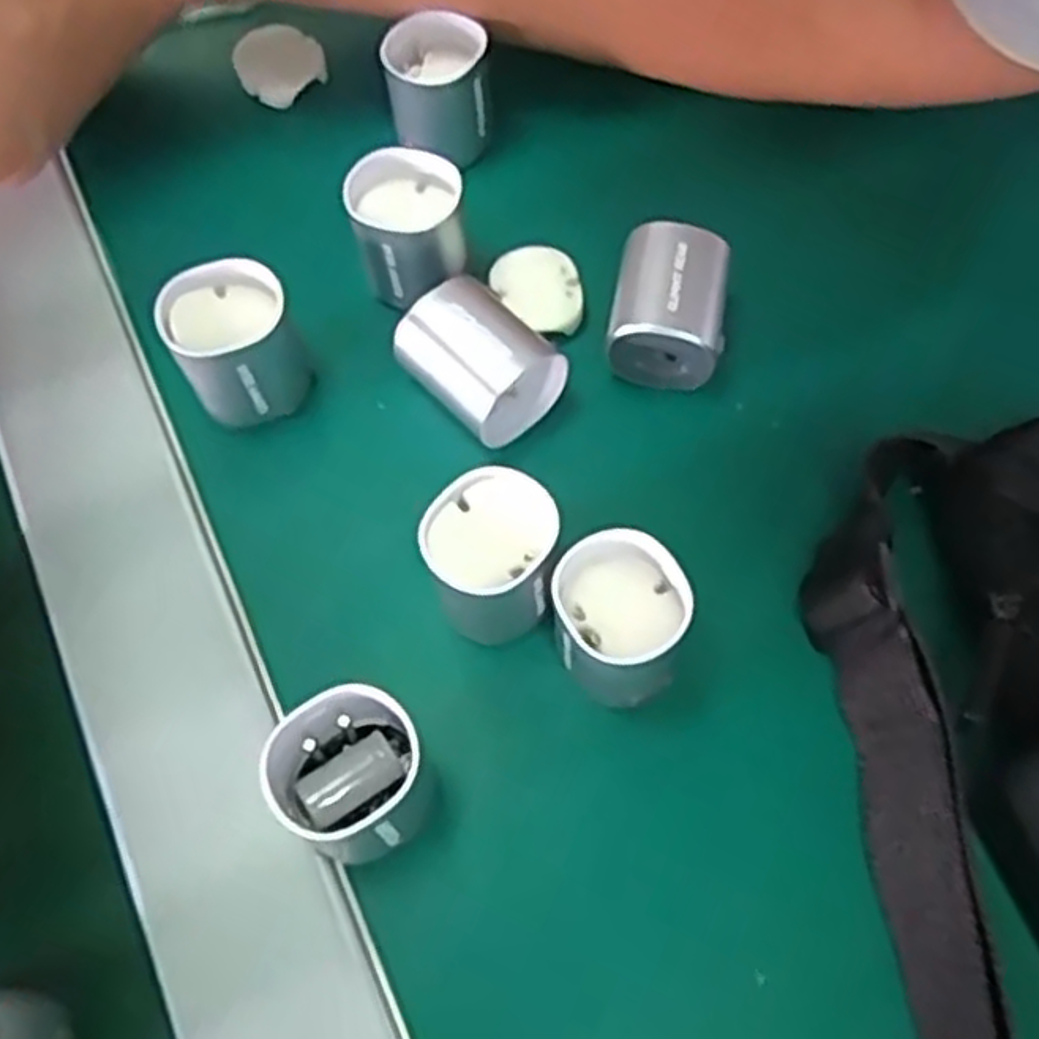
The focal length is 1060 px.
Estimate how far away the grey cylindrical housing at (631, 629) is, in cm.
24.4
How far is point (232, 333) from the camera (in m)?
0.262
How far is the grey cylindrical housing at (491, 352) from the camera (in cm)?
27.9
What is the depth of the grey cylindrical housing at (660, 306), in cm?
28.8
